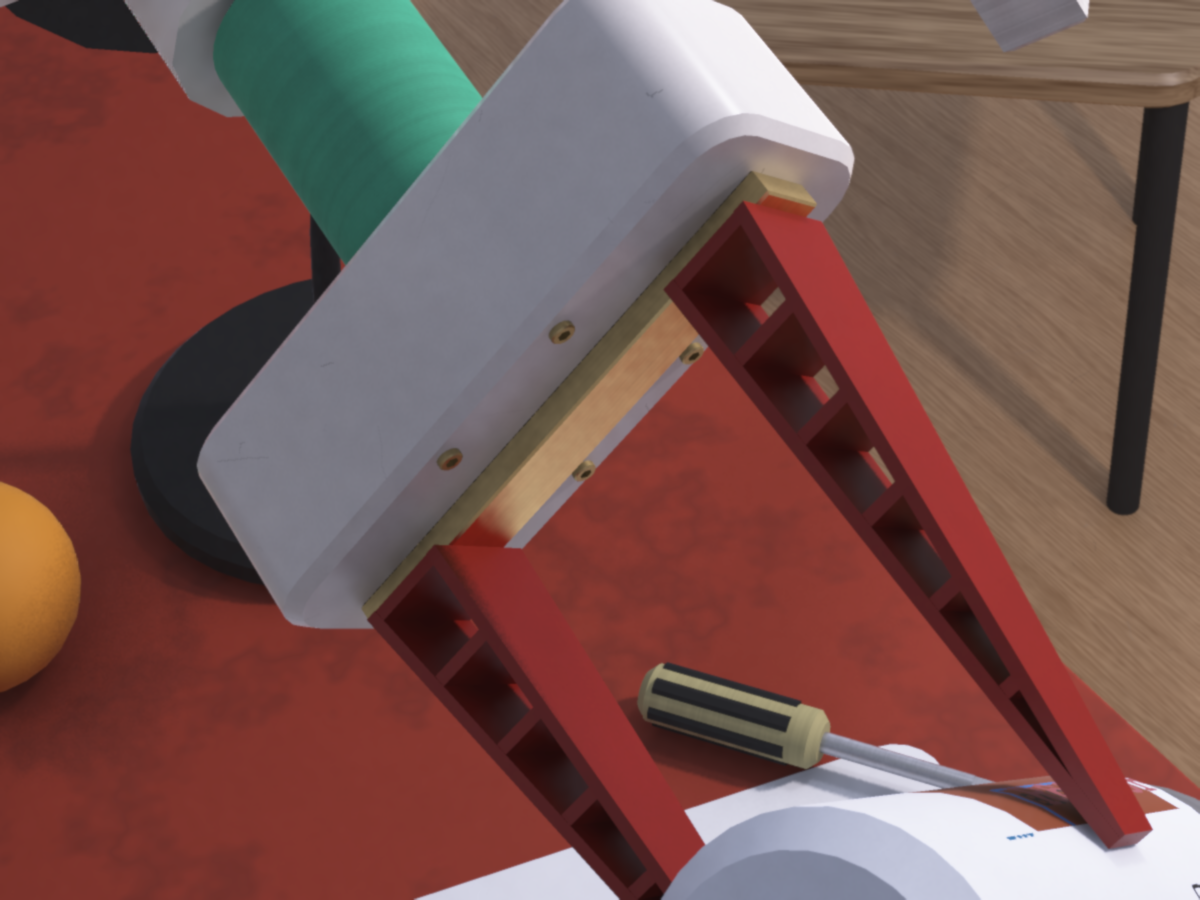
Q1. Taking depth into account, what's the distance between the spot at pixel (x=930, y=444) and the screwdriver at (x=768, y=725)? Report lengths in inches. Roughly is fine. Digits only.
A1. 14

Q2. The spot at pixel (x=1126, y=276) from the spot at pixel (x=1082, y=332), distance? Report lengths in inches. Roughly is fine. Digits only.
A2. 4

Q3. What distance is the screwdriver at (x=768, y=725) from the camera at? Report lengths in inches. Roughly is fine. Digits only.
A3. 29

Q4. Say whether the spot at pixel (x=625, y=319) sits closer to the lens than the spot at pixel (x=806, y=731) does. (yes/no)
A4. Yes.

